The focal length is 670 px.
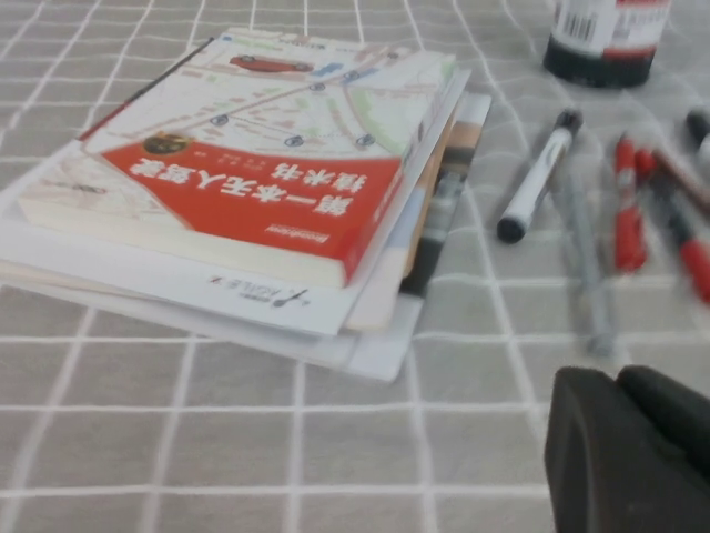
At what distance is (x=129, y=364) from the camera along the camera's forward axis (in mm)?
291

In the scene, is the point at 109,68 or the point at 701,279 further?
the point at 109,68

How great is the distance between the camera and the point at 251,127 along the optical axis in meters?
0.391

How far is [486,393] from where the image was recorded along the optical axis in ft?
0.935

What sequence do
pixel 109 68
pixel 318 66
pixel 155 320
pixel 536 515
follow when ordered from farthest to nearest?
pixel 109 68 > pixel 318 66 > pixel 155 320 > pixel 536 515

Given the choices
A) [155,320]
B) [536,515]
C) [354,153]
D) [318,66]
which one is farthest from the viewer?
[318,66]

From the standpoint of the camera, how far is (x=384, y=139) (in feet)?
1.257

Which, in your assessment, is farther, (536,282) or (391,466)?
(536,282)

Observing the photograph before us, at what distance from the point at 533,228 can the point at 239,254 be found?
0.553 ft

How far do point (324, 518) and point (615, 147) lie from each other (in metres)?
0.326

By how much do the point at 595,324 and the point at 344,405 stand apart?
12.4cm

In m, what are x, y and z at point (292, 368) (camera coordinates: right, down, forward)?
(-0.024, 0.040, 0.292)

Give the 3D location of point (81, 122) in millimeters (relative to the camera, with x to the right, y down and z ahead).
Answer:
(-182, -104, 463)

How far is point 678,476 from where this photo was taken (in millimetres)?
75

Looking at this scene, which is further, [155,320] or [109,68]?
[109,68]

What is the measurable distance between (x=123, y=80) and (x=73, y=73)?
0.043 meters

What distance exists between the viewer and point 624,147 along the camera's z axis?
43.2 cm

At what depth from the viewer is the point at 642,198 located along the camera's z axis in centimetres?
40.3

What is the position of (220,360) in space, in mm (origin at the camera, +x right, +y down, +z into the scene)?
(-56, 37, 294)

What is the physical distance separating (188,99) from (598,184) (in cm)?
25.7

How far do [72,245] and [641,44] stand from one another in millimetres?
417

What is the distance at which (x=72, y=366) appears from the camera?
0.948ft

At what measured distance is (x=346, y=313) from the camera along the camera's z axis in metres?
0.291
